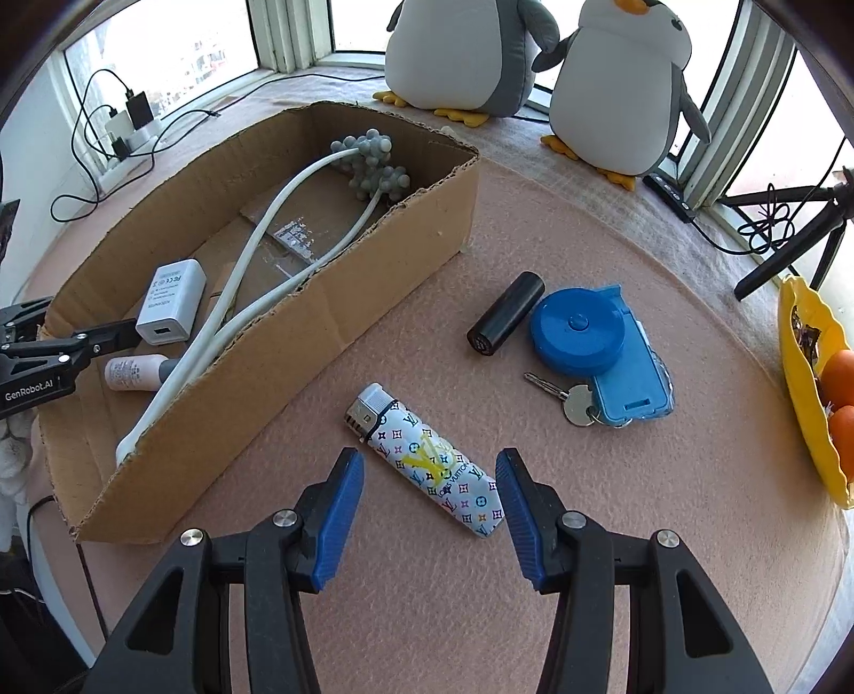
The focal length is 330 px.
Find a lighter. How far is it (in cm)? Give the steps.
Location: (427, 459)
Edges: (411, 482), (445, 440)
Size in the image = √((445 - 411)² + (482 - 440)²) = 54 px
True size ≈ 2.3 cm
Distance from the camera = focal length · true size / size in the image = 330 · 2.3 / 54 = 14.1 cm
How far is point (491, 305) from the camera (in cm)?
17.6
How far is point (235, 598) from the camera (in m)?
0.110
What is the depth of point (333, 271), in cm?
10.6
